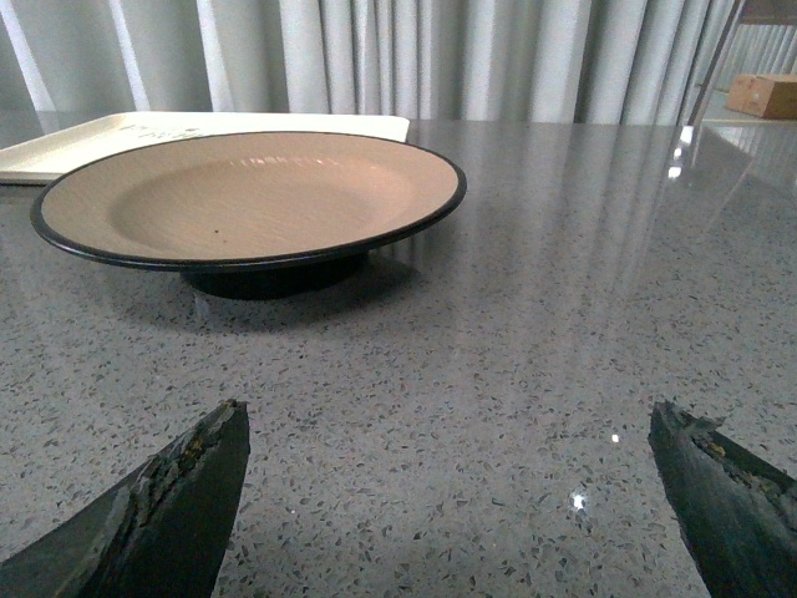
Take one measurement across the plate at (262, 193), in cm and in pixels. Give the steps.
Actual span ≈ 18.7 cm
Edge pixels: (31, 216), (445, 216)
Span in the image = 445 - 31 = 414 px
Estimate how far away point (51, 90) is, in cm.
71.4
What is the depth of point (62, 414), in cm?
18.3
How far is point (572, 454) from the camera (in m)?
0.17
